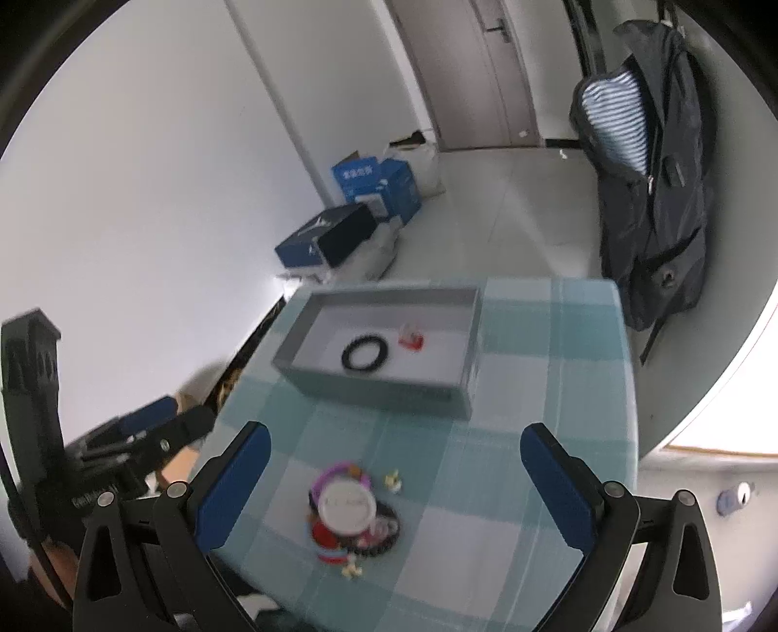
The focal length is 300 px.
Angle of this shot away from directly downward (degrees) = 49
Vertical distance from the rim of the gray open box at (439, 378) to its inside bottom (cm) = 6.0
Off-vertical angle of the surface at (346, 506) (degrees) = 65
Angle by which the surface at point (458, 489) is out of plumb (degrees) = 90
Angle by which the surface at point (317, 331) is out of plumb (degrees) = 6
